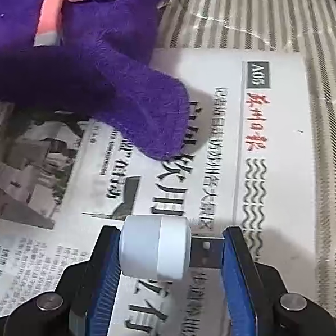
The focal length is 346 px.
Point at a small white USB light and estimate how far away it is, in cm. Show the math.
Pixel: (156, 248)
Opposite edges: (118, 245), (190, 250)
Size in pixels = √((190 − 118)² + (250 − 245)²) = 72 px
Physical size ≈ 2.3 cm
Depth = focal length × physical size / size in pixels = 346 × 2.3 / 72 = 11.1 cm
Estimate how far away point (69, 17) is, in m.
0.239
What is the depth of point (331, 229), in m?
0.136
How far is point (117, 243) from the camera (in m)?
0.109
